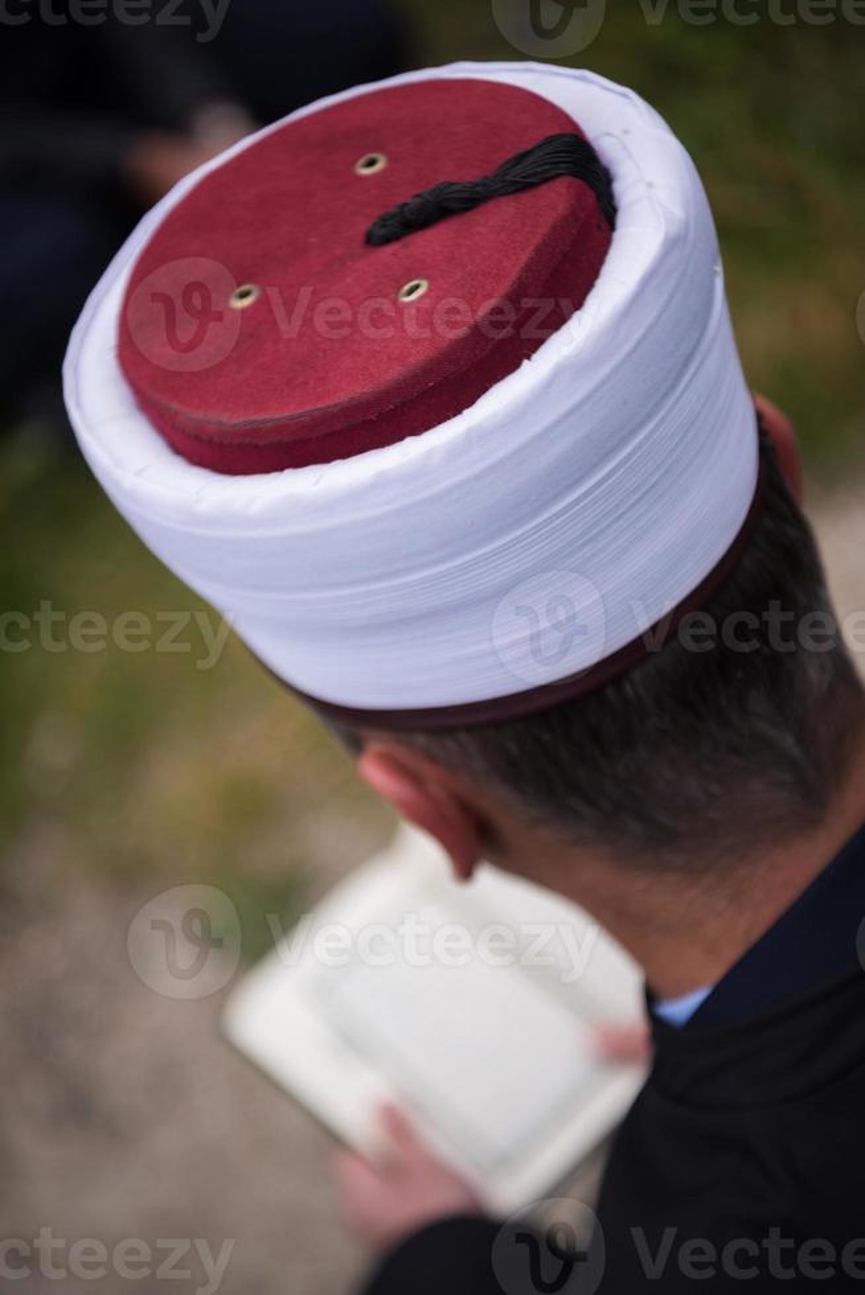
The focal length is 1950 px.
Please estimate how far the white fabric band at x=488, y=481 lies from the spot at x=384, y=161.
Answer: About 14.5 centimetres, straight-line.
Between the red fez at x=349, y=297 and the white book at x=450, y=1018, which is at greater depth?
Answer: My answer is the white book.
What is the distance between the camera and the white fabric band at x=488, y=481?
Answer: That's 60.6 centimetres.
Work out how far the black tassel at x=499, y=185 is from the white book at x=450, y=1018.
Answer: approx 62.4 centimetres
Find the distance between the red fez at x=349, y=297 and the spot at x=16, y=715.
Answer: It comes to 91.0 centimetres.
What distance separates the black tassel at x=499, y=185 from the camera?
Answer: Somewhere near 64.0 centimetres.
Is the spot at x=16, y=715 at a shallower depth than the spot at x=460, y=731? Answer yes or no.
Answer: No
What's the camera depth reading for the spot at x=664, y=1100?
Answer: It's 75.6 centimetres away.
